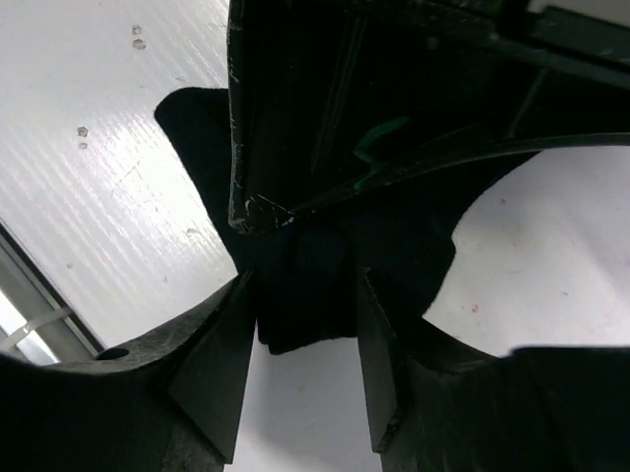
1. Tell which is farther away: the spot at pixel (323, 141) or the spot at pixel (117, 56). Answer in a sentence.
My answer is the spot at pixel (117, 56).
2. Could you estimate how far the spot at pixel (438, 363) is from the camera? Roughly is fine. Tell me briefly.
Close to 7 centimetres.
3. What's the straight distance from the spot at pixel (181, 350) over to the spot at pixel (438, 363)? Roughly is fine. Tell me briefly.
Best guess: 5 centimetres.
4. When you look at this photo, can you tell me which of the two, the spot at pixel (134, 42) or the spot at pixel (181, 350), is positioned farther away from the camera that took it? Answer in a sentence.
The more distant is the spot at pixel (134, 42).
